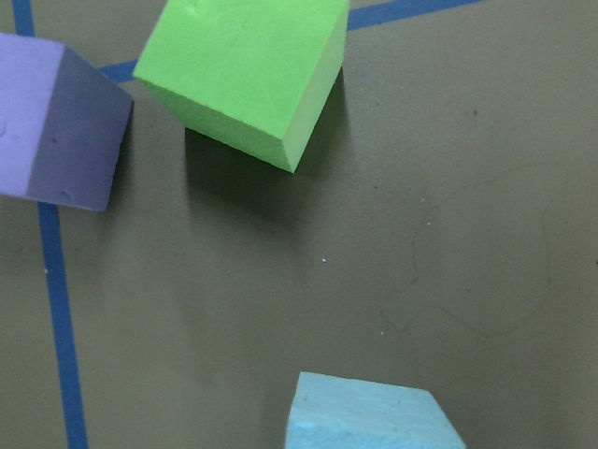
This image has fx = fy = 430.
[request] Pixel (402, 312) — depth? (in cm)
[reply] 20.0 cm
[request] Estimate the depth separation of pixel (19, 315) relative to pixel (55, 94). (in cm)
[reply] 5.2 cm
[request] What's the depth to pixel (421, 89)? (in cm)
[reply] 20.8 cm
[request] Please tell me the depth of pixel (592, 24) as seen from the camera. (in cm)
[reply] 20.5 cm
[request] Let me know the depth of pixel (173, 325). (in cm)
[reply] 20.7 cm
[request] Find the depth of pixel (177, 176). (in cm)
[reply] 21.3 cm
